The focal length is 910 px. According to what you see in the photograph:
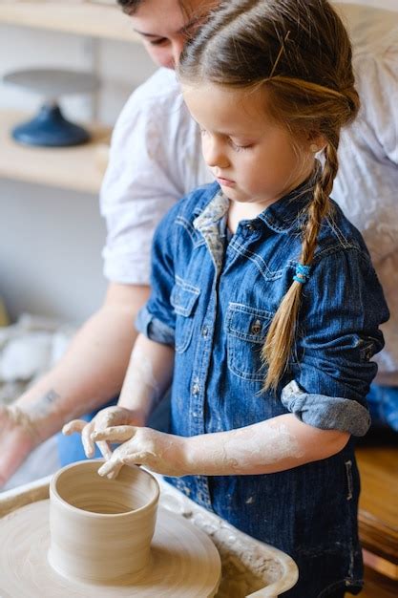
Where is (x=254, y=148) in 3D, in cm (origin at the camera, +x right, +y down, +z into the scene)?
(6, -16, 99)

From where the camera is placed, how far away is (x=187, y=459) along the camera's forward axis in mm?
1057

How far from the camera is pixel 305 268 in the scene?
1022 mm

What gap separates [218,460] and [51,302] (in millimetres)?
1694

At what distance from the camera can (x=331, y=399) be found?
40.1 inches

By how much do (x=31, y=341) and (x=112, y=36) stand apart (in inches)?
33.8

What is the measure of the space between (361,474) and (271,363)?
0.45m

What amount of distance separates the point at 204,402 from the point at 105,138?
1184 mm

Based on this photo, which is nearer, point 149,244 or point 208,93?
point 208,93

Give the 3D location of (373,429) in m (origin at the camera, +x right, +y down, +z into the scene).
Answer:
(0.28, 0.21, 1.47)

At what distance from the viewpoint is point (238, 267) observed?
1.11 m

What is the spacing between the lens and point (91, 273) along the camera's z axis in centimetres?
255

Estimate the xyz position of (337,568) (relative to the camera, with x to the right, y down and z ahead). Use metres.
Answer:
(0.18, 0.36, 1.21)

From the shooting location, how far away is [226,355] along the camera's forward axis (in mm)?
1116

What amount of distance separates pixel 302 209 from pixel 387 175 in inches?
11.6

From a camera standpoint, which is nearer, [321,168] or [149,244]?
[321,168]

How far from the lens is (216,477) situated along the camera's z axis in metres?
1.17

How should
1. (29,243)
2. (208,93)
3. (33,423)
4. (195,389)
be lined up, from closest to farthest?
1. (208,93)
2. (195,389)
3. (33,423)
4. (29,243)

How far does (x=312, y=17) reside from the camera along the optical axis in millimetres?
974

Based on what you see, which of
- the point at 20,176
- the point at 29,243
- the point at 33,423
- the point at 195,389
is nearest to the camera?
the point at 195,389

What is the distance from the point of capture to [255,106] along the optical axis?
964 millimetres

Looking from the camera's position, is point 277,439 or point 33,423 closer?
point 277,439

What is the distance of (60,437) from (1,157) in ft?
2.59
